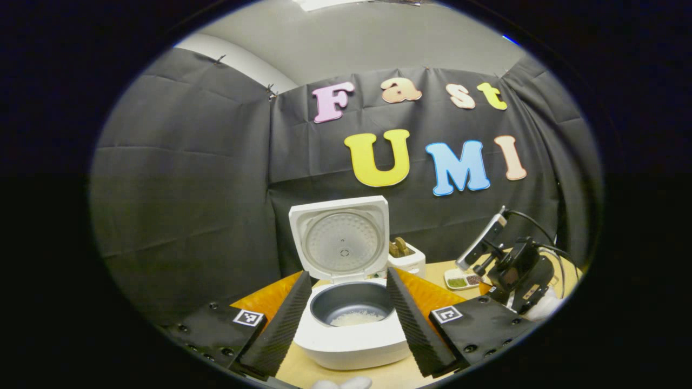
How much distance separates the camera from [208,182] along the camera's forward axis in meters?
0.637

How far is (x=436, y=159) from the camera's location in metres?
0.830

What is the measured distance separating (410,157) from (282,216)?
2.844 ft

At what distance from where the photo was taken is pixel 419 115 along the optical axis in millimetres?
850

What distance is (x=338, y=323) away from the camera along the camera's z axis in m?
0.367

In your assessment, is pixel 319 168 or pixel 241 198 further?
pixel 319 168

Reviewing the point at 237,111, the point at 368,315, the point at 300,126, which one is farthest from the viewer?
the point at 300,126

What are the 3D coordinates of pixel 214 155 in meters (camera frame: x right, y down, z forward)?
(-0.671, -0.240, 0.672)

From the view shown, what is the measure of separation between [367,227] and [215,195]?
740 millimetres

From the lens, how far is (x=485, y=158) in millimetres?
751

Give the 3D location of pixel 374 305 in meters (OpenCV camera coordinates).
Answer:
(0.091, 0.392, 0.441)

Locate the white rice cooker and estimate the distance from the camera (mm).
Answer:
(351, 319), 389 mm

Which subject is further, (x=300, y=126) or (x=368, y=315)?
(x=300, y=126)

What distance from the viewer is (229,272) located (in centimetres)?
65.6

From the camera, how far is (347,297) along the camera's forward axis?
459mm

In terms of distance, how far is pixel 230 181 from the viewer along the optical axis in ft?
2.530

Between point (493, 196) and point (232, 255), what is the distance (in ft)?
4.948

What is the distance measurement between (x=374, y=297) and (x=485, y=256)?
0.674 metres
